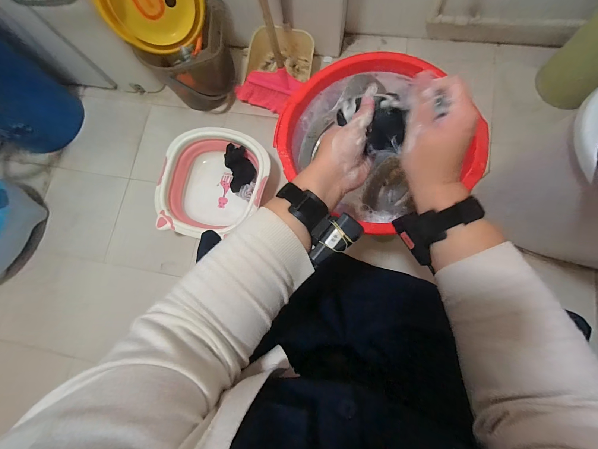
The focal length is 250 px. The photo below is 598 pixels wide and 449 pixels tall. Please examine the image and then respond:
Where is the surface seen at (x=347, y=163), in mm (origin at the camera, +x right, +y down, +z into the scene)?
(57, -71, 297)

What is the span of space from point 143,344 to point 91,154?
101.4cm

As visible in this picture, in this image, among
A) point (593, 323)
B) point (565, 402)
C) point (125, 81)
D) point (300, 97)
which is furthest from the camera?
point (125, 81)

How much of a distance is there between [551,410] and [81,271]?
115.3 cm

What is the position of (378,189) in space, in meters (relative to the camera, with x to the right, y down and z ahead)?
(0.147, -0.064, 0.467)

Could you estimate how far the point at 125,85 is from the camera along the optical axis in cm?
91.0

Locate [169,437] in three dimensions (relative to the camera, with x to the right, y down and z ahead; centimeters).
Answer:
(-8.8, 14.5, 17.1)

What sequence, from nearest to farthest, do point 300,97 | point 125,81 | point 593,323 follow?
1. point 300,97
2. point 593,323
3. point 125,81

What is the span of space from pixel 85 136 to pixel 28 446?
112.4cm

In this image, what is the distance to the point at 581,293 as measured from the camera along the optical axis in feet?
2.474

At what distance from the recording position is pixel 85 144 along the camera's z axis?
93.6 centimetres

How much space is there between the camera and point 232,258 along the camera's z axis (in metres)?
0.264

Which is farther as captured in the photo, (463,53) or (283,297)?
(463,53)

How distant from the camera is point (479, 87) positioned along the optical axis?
87.1 cm

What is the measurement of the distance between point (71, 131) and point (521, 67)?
1.693 metres

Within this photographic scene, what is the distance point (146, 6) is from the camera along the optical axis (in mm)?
682

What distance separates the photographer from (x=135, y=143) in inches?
36.25

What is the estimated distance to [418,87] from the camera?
0.252m

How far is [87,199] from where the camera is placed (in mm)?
894

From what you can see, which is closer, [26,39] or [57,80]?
[26,39]

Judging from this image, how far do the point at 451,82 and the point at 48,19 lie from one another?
1.038 m

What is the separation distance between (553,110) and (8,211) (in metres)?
1.706
